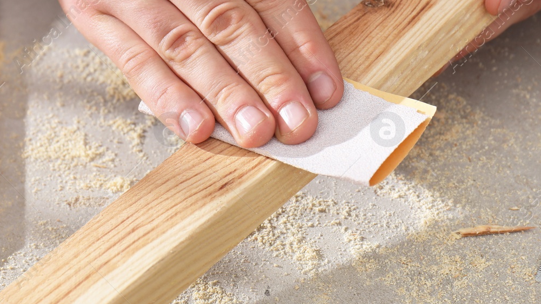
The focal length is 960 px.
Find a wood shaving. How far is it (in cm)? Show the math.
Position in the image: (487, 230)
Edge pixels: (451, 233), (534, 227)
Span in the image = sqrt((534 - 451)^2 + (233 - 227)^2) = 83 px
True span ≈ 4.4 cm
Depth = focal length * true span / span in the image = 960 * 4.4 / 83 = 50.9 cm
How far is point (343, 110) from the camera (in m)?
0.48
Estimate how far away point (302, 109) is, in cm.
47.1
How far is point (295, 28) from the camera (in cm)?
50.0
